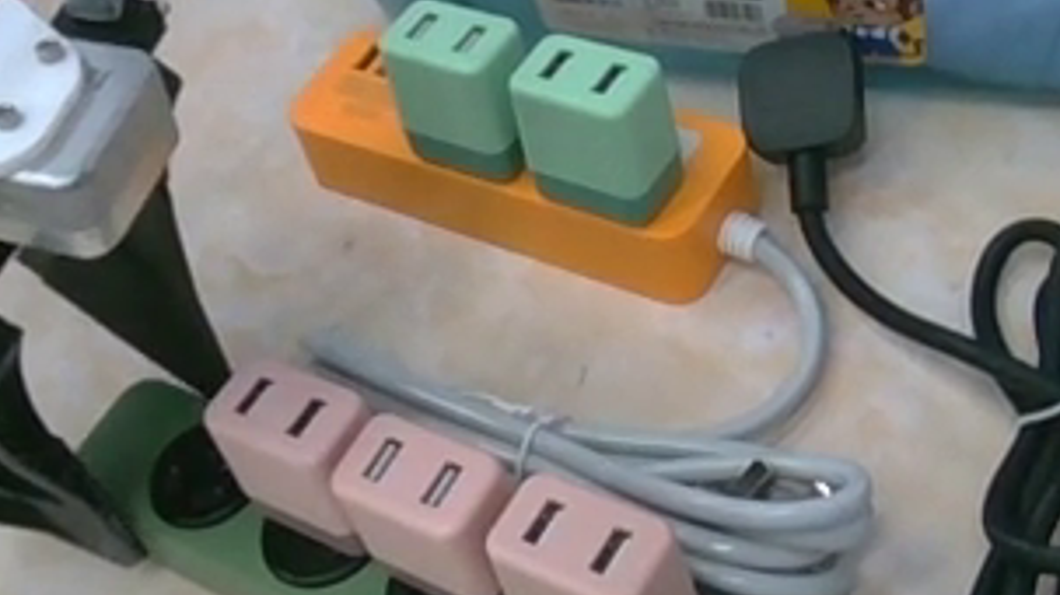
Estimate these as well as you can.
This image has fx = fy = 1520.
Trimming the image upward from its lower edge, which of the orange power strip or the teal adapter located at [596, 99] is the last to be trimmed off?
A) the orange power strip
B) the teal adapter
B)

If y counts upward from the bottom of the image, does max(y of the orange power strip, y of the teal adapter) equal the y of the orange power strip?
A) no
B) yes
A)

